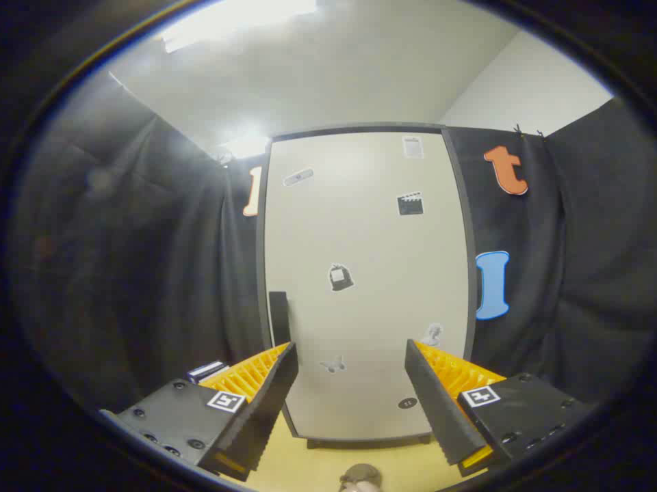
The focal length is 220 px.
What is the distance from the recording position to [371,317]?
13.09 inches

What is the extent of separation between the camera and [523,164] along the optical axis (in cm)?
66.9

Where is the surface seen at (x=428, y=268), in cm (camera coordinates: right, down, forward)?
(15.7, 4.0, 32.9)

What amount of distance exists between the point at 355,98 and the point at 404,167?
2.236 m

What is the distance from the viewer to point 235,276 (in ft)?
3.080

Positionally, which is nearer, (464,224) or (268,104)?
(464,224)

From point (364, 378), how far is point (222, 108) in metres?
2.823

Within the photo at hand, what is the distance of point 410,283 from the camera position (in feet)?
1.085

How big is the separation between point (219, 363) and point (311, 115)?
8.782ft

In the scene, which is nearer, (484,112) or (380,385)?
(380,385)

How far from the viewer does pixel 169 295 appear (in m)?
0.695

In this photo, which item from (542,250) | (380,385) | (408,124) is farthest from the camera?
(542,250)

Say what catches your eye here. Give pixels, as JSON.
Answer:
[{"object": "pale yellow floor", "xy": [305, 465]}]

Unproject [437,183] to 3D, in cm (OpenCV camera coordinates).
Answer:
(18.7, -12.9, 34.6)

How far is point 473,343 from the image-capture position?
704 millimetres

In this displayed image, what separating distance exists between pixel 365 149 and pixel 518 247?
0.794 metres

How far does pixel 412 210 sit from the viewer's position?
0.345 meters

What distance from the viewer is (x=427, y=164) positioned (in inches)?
13.95
